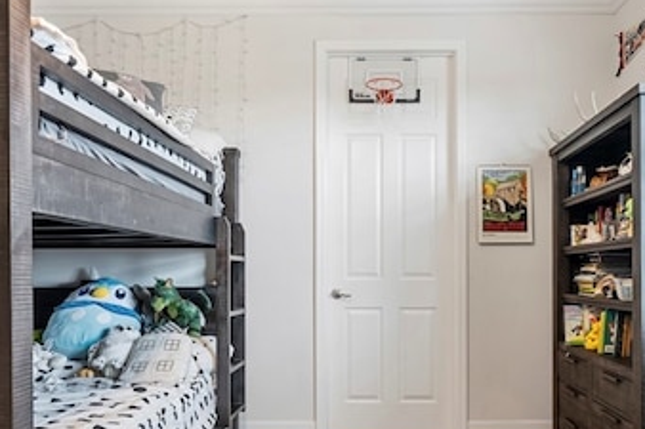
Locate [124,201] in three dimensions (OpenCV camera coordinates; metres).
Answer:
(-0.60, -0.03, 1.80)

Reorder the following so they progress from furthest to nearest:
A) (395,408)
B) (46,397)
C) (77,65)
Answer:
(395,408), (46,397), (77,65)

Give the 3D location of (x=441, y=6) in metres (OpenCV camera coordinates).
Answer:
(0.71, -1.20, 3.38)

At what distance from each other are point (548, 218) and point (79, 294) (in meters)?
2.60

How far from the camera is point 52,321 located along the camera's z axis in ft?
9.15

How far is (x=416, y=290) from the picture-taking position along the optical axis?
333cm

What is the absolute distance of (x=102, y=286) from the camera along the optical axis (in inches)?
116

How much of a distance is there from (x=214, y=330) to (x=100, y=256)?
86cm

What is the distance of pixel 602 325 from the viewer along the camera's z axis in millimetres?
2451

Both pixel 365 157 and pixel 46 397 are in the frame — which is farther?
pixel 365 157

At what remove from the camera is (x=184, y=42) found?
11.5ft

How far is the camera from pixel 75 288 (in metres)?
3.17

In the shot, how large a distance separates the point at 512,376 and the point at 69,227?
8.00 ft

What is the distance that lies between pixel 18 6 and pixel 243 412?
255 centimetres

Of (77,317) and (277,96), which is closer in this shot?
(77,317)

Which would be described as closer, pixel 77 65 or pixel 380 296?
pixel 77 65

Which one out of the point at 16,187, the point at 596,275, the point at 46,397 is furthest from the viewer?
the point at 596,275

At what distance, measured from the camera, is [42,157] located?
138 cm

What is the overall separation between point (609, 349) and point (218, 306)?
1970 millimetres

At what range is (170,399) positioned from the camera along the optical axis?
7.33 ft

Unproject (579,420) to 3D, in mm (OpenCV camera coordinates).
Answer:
(1282, 1028, 2583)

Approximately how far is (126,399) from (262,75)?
207 centimetres

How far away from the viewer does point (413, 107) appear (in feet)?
11.4
